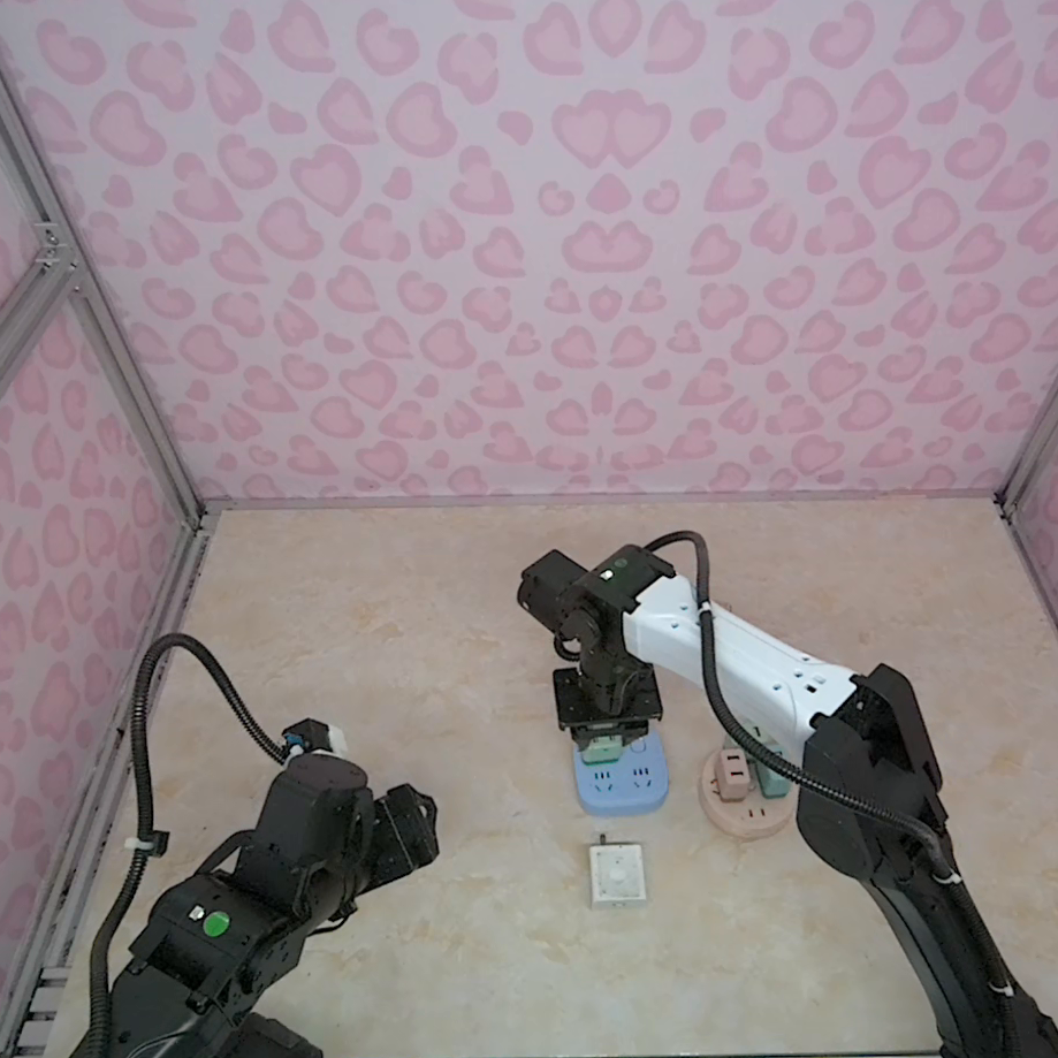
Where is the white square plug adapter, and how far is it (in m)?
(616, 872), 0.862 m
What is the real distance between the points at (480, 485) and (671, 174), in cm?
50.3
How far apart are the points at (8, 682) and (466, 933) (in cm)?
54.3
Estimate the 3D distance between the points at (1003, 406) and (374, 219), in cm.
84.4
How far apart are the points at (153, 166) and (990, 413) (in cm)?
106.0
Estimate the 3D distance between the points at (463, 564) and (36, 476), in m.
0.504
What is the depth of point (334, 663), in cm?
107.6
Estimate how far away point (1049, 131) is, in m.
0.885
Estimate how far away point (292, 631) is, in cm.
110.0
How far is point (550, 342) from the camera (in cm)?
107.4
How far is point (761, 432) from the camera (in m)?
1.185
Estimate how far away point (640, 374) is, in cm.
111.1
